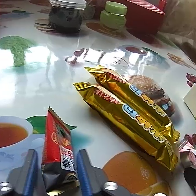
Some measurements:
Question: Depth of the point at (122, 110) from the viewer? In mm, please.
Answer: 159

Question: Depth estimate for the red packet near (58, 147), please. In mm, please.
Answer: 106

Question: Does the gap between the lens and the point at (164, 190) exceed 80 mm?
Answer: Yes.

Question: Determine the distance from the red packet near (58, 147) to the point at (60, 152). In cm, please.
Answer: 0.4

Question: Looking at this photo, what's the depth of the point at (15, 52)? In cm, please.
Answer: 21.0

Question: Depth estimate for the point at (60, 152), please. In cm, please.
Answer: 10.4

